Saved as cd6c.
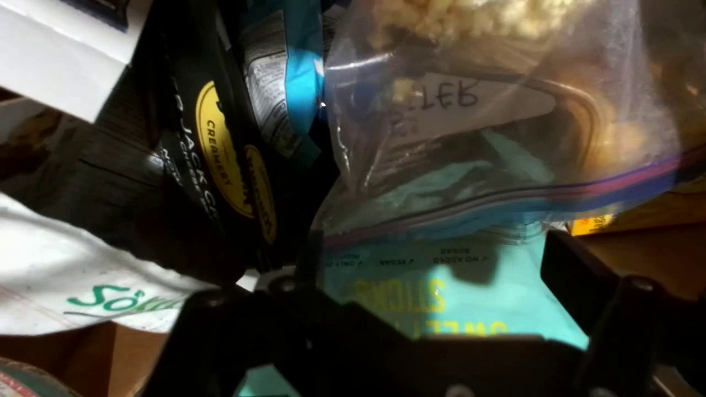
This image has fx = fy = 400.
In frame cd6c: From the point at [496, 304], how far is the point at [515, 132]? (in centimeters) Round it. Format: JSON {"result_cm": 12}
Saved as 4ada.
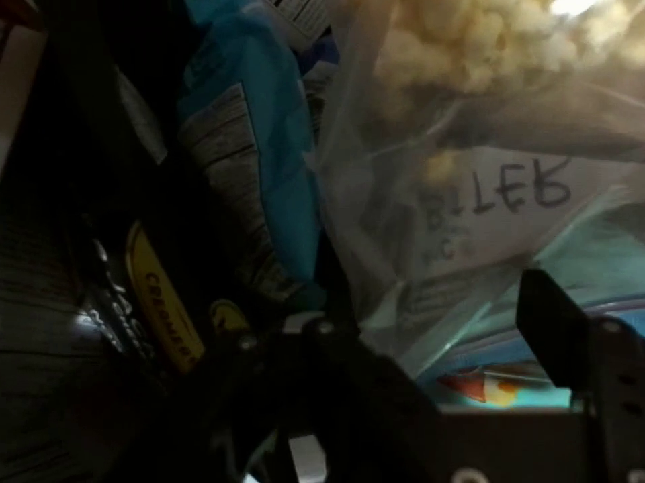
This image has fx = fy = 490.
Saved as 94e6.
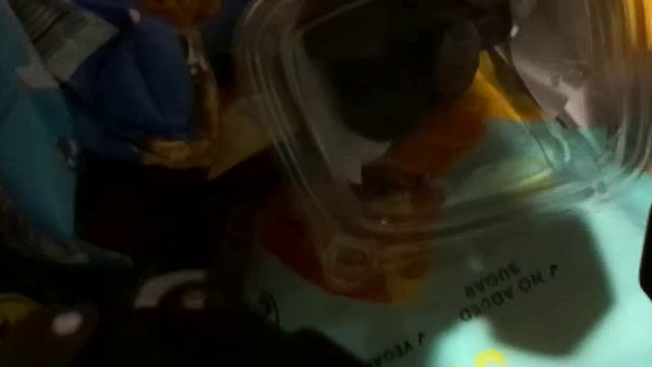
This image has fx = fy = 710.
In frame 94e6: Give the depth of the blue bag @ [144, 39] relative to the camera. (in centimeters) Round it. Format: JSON {"result_cm": 21}
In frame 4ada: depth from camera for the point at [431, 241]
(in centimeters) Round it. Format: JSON {"result_cm": 17}
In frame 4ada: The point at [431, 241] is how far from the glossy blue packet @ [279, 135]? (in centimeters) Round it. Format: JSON {"result_cm": 7}
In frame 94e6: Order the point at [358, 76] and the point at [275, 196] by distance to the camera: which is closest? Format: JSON {"result": "point at [358, 76]"}
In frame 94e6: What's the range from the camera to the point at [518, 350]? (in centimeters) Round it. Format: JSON {"result_cm": 25}
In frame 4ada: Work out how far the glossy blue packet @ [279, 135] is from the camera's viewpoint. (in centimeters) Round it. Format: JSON {"result_cm": 19}
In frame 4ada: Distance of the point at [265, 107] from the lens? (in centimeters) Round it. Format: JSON {"result_cm": 19}
